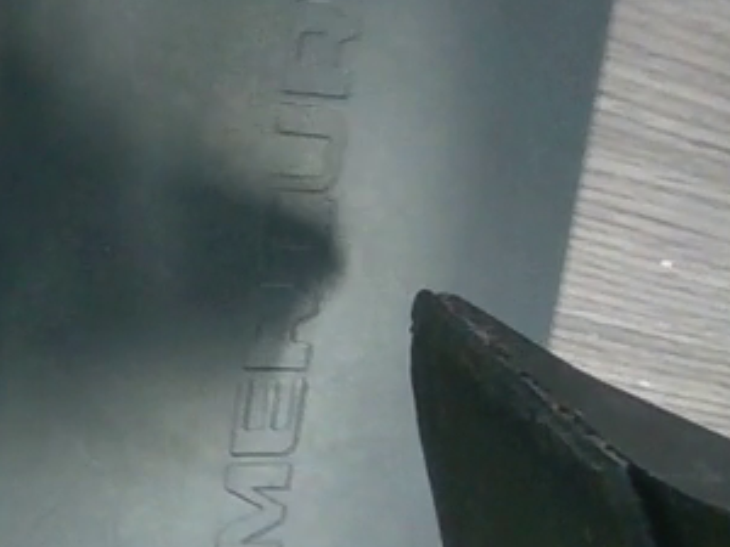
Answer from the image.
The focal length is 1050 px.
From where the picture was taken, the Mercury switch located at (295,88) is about 0.158 metres away.
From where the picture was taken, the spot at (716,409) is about 0.244 metres away.
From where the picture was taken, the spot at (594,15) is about 0.176 metres away.
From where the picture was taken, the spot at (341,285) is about 0.170 metres away.
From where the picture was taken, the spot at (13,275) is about 0.147 metres away.
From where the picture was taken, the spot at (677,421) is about 0.104 metres away.
